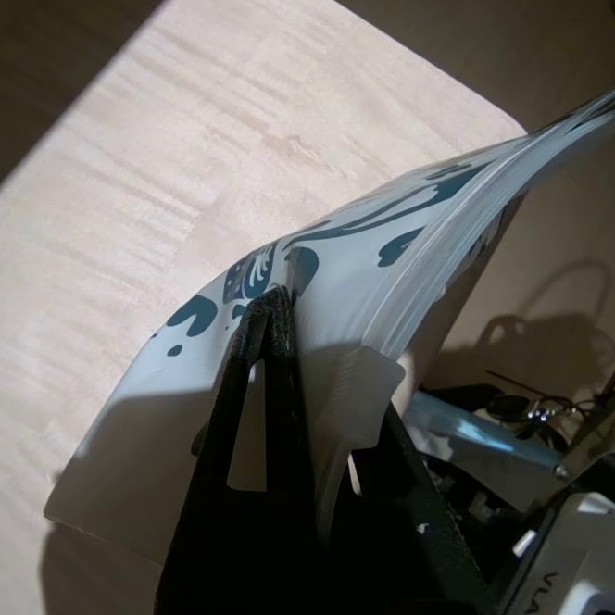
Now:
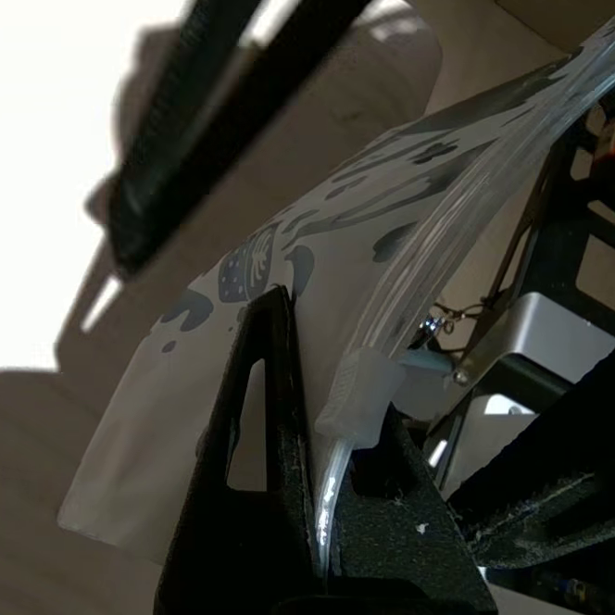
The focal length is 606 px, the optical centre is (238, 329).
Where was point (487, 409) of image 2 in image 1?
[581, 506]
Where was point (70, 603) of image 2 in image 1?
[137, 576]
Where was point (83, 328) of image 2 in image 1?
hidden
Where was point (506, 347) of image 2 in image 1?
[611, 446]
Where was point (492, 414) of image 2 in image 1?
[586, 512]
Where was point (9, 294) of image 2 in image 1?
[132, 319]
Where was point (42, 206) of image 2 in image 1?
[168, 254]
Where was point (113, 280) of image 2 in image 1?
hidden
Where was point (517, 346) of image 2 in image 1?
out of view
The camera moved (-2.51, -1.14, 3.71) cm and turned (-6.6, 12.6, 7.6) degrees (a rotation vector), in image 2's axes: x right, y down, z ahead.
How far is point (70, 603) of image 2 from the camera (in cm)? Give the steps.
In image 1: (137, 576)
Lens distortion: small
With the camera's turn undone = (137, 576) rotated by (6.6, -12.6, -7.6) degrees = (31, 529)
Disparity in y = 529 - 603 = -74 px
Pixels from centre = 529 - 329 = 200 px
Depth = (focal length * move down - pixels from centre * move ahead) / disparity = (606 * (-1.14) - 200 * 3.71) / (-74) = (-690.84 - 742) / (-74) = -1432.84 / (-74) = 19.4 cm
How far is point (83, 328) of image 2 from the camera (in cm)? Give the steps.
In image 1: hidden, so can't triangulate
Depth by eye ≈ 21.1 cm
